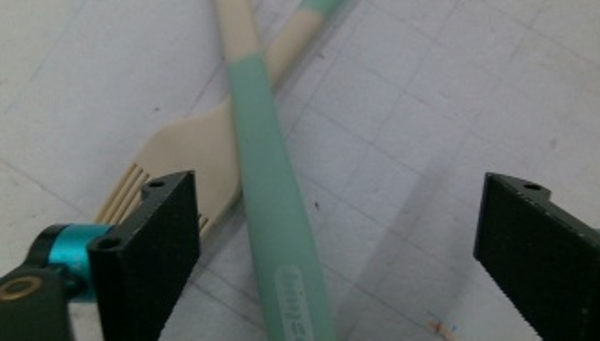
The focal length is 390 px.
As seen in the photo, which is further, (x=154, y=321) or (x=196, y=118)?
(x=196, y=118)

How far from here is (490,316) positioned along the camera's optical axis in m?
0.118

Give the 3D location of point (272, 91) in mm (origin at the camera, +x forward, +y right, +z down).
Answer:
(119, -8, -24)

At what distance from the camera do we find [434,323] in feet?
0.389

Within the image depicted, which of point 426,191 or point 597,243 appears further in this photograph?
point 426,191

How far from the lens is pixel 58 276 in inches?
2.43

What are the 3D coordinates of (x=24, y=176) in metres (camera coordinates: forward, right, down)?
(0.125, -0.088, 0.002)

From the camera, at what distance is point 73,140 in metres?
0.126

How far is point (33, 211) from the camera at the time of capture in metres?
0.124

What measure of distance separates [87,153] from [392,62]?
10.1 centimetres

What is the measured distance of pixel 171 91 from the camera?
0.127m

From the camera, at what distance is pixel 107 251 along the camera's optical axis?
0.063 meters

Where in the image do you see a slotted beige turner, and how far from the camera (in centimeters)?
[178, 151], 11.8 centimeters

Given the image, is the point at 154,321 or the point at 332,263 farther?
the point at 332,263

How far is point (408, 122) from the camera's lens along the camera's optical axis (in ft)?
0.407

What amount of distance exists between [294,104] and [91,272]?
7.9cm

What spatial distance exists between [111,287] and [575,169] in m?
0.132

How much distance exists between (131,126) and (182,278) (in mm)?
62

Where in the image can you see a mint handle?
[278, 258]
